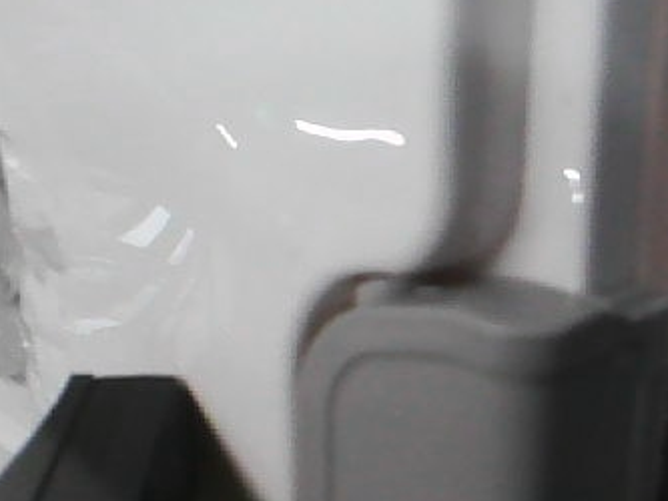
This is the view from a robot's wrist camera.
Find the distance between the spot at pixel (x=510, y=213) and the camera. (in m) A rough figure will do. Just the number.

0.08

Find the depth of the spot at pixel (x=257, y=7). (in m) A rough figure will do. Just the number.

0.09

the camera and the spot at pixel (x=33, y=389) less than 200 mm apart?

Yes.

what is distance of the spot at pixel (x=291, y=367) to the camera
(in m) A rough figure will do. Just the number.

0.10

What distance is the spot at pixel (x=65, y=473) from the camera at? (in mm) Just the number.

91

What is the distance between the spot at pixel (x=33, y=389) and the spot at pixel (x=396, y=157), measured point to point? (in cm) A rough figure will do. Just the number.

11

